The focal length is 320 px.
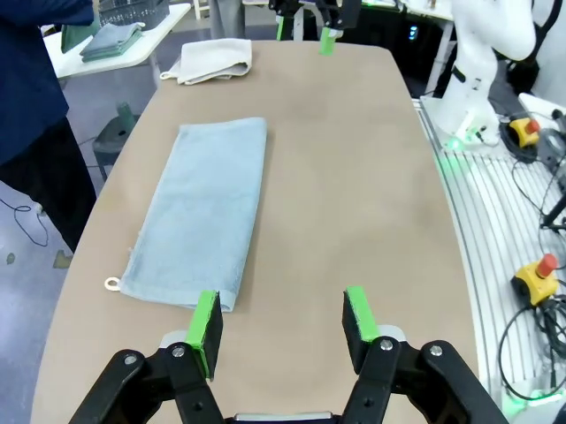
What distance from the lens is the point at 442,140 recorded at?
0.76m

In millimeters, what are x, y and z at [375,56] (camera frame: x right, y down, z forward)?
(258, -447, 779)

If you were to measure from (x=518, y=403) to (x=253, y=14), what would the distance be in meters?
3.61

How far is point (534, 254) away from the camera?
0.58 m

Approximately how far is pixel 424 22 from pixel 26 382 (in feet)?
10.14

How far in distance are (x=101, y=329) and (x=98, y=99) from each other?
100.93 inches

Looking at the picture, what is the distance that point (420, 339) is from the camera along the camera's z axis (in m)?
0.36

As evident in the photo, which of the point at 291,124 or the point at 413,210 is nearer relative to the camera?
the point at 413,210

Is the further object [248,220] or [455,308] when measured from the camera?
[248,220]

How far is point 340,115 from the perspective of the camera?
2.020 ft

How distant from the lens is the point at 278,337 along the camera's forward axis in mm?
371

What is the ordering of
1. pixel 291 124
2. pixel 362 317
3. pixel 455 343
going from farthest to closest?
pixel 291 124, pixel 455 343, pixel 362 317

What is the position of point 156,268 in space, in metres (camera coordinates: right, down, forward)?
(-0.174, 0.070, 0.425)

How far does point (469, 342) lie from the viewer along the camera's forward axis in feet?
1.16

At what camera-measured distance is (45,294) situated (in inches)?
51.31

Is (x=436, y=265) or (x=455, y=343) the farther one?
(x=436, y=265)

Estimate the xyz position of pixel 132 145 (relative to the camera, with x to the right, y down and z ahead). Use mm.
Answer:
(-297, -147, 583)

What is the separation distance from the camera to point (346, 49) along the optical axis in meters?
0.80

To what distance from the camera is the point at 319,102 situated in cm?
64.1

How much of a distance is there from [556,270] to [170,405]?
808 mm

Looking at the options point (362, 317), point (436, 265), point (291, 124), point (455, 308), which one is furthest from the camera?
point (291, 124)

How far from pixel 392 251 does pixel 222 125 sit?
1.269 feet

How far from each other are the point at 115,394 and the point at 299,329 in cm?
32.1
